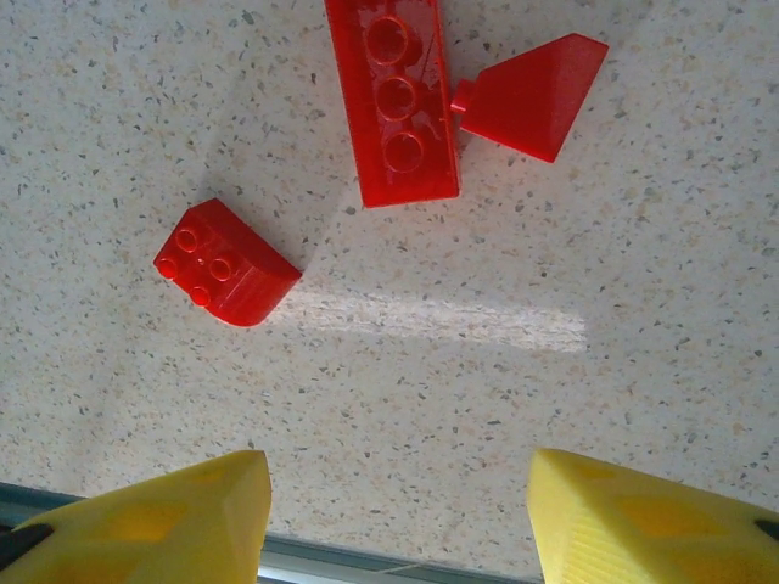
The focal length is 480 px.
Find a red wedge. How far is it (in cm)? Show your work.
Location: (536, 91)
Opposite edges: (491, 65), (580, 109)
Size in pixels = √((580 - 491)² + (109 - 65)²) = 99 px
True size ≈ 2.6 cm
Depth = focal length · true size / size in pixels = 480 · 2.6 / 99 = 12.6 cm
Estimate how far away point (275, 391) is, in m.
0.227
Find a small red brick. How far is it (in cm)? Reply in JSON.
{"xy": [225, 262], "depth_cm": 17.7}
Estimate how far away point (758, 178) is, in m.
0.152
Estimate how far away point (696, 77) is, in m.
0.145
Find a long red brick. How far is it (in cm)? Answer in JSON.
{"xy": [390, 104], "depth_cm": 14.4}
